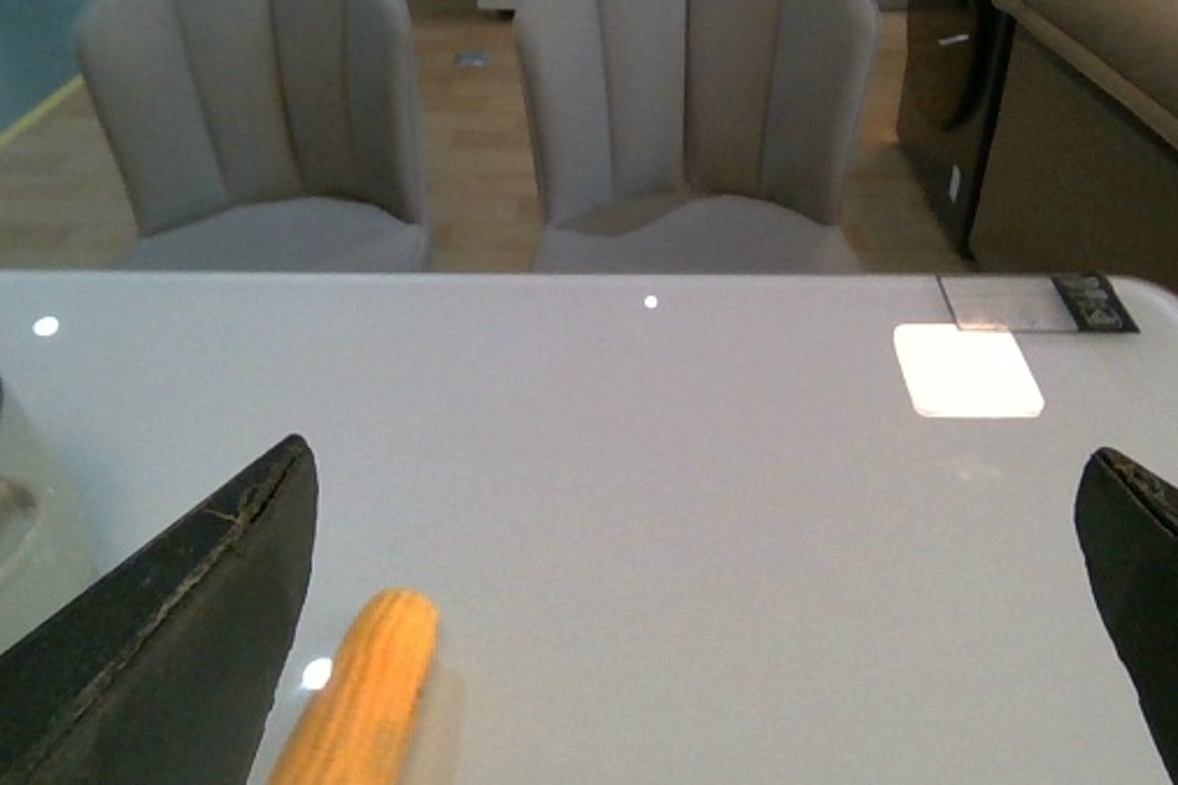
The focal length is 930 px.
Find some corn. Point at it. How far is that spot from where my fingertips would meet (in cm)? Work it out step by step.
Where the fingertips would meet: pixel (692, 478), depth ≈ 10.0 cm
Corn: pixel (357, 711), depth ≈ 39.3 cm
Ahead = object depth − fingertip depth = 39.3 − 10.0 = 29.3 cm
Right of the fingertips ≈ -12.0 cm
Down from the fingertips ≈ 16.6 cm
Straight-line distance = √(ahead² + right² + down²) = √(29.3² + (-12.0)² + 16.6²) = 35.7 cm
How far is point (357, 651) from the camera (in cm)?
42.1
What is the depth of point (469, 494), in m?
0.577
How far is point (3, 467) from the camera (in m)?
0.413
